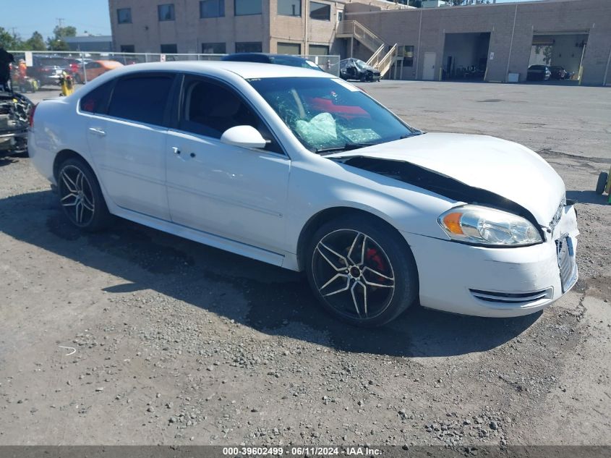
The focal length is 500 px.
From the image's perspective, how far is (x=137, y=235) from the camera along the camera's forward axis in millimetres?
5457

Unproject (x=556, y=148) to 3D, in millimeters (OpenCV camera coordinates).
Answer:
(5360, -1715, 10773)

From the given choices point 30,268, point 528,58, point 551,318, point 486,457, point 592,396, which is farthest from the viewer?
point 528,58

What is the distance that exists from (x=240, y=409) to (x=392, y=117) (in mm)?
3277

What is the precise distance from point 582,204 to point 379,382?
5.06 metres

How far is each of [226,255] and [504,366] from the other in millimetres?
2739

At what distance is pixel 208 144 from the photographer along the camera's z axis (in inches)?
165

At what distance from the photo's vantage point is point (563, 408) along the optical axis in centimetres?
286

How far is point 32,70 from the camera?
23859 millimetres

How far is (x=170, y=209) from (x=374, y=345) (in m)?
2.26

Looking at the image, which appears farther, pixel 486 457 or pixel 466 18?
pixel 466 18

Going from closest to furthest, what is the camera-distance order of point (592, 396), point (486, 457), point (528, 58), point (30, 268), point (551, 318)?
point (486, 457) < point (592, 396) < point (551, 318) < point (30, 268) < point (528, 58)

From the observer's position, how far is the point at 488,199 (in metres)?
3.35

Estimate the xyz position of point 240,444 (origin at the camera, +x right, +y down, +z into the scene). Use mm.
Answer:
(-332, 1100, 2574)

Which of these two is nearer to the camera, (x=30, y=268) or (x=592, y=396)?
(x=592, y=396)

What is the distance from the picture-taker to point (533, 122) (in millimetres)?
15414

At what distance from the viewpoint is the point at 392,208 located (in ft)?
11.1

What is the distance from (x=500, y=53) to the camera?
151 ft

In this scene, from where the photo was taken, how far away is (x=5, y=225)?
18.9ft

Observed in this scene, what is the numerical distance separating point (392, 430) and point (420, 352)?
0.81m

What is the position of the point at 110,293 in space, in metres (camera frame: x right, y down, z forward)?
(-1.61, 0.53, 4.16)

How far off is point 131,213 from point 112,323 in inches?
61.4

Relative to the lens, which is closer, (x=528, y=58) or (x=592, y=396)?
(x=592, y=396)
